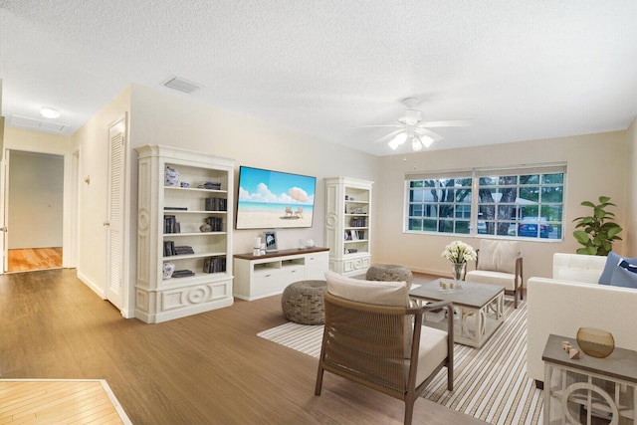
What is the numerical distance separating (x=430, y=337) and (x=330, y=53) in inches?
98.9

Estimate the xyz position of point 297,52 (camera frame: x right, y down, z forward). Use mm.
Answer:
(-195, -1459, 2898)

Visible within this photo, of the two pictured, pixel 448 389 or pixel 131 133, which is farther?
pixel 131 133

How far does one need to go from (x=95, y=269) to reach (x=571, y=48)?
20.9ft

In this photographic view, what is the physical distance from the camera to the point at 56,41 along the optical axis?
9.29 feet

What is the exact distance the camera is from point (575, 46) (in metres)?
2.65

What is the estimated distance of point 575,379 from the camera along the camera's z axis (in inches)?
72.6

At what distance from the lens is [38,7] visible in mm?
2357

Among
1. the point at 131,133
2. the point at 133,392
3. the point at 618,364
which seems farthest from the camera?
the point at 131,133

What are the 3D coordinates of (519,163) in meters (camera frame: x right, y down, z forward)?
(3.80, -0.92, 6.03)

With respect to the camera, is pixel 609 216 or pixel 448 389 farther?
pixel 609 216

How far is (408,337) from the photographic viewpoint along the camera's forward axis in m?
1.89

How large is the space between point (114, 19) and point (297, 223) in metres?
3.85

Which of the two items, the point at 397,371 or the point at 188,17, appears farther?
the point at 188,17

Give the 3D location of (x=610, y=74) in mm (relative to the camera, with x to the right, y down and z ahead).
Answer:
(2892, -1370, 3152)

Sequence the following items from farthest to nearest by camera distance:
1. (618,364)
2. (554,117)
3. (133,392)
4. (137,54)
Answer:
(554,117) > (137,54) > (133,392) > (618,364)

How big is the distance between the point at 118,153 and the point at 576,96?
18.4 feet

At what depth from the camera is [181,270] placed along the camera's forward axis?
4102 millimetres

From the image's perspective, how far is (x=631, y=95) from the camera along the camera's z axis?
12.1 ft

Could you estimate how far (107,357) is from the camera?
273 cm

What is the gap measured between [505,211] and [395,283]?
548cm

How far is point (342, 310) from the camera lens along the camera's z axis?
2.01m

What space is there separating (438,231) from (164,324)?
569 centimetres
